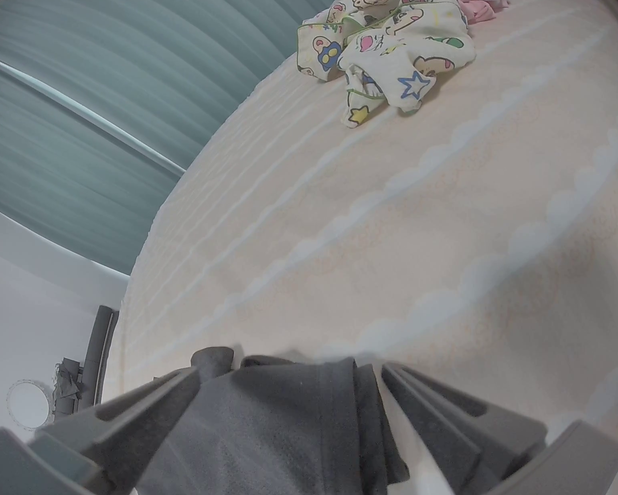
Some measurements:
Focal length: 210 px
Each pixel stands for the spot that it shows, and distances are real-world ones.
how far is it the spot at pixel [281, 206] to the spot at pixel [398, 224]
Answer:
approximately 0.119 metres
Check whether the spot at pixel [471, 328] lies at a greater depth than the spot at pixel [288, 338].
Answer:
no
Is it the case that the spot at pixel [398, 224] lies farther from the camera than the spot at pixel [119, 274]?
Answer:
no
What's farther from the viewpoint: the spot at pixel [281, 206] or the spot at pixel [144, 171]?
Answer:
the spot at pixel [144, 171]
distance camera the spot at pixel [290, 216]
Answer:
approximately 0.186 metres
